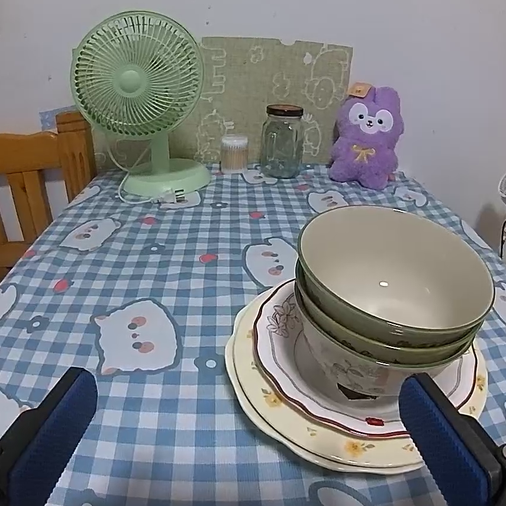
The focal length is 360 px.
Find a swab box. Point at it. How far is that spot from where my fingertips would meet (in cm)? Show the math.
Where the fingertips would meet: pixel (245, 361), depth: about 13.1 cm
Swab box: pixel (233, 153), depth: about 69.4 cm
Ahead = object depth - fingertip depth = 69.4 - 13.1 = 56.3 cm
Right of the fingertips: about -2.5 cm
Down from the fingertips: about -25.8 cm
Total distance = sqrt(ahead^2 + right^2 + down^2) = sqrt(56.3^2 + (-2.5)^2 + (-25.8)^2) = 62.0 cm
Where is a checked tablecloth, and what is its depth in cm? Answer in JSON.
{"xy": [153, 279], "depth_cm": 40.9}
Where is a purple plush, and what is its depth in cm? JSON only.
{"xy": [366, 137], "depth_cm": 65.1}
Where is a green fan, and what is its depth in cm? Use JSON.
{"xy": [138, 90], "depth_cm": 48.2}
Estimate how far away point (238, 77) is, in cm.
68.2
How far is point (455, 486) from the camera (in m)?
0.066
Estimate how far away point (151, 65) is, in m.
0.461
